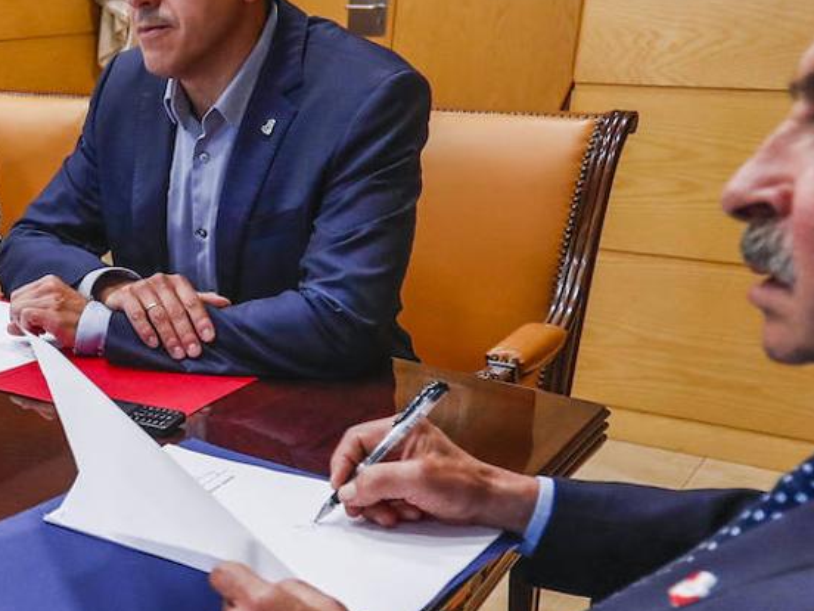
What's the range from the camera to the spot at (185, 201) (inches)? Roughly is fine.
69
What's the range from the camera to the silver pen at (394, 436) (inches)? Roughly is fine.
41
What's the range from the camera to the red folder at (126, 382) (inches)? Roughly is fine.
52
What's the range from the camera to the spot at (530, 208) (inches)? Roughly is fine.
72
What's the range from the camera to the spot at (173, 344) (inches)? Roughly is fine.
53
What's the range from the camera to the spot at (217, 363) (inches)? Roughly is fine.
53
